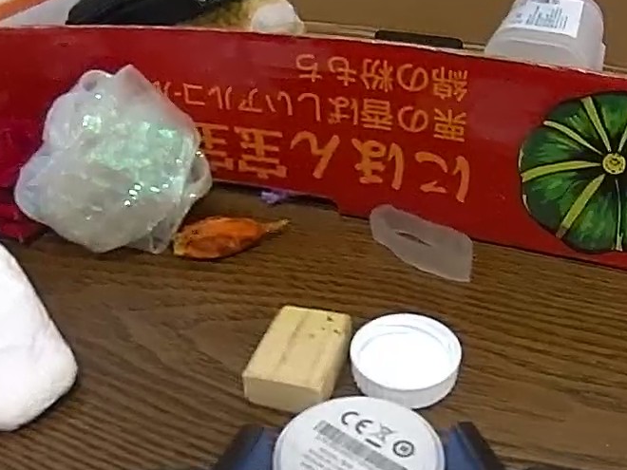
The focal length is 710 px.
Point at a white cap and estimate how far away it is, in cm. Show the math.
Location: (408, 359)
Edges: (350, 342), (459, 374)
Span in the image = sqrt((459 - 350)^2 + (374 - 342)^2) = 114 px
Physical span ≈ 3.1 cm
Distance = focal length * physical span / span in the image = 710 * 3.1 / 114 = 19.3 cm
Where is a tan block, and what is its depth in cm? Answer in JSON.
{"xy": [298, 357], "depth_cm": 18.9}
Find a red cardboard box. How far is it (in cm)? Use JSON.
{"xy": [453, 162], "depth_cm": 23.5}
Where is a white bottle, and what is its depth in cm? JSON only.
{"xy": [553, 25], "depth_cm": 25.4}
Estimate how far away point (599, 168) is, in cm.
21.8
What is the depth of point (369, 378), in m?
0.184
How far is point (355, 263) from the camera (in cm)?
24.2
